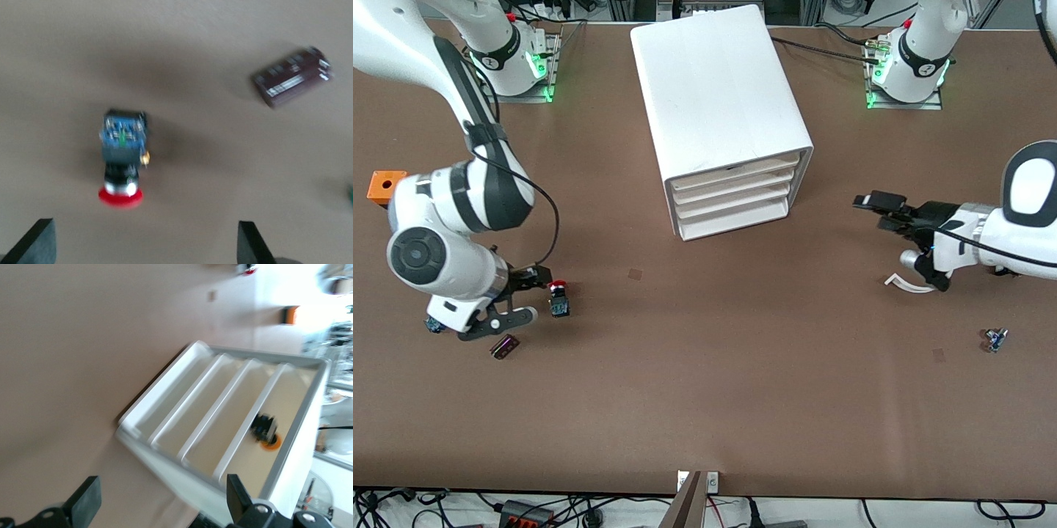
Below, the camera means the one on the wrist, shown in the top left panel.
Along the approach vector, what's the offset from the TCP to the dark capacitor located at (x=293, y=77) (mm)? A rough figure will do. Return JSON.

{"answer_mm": 83}

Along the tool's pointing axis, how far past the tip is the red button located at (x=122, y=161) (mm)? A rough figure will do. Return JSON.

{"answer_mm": 92}

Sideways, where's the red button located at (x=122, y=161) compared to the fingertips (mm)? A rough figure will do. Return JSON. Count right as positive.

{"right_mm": -26}

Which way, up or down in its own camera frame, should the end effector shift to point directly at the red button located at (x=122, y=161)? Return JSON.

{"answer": "up"}

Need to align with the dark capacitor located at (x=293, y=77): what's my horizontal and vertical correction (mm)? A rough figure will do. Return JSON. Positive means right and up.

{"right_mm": 106, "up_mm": 80}

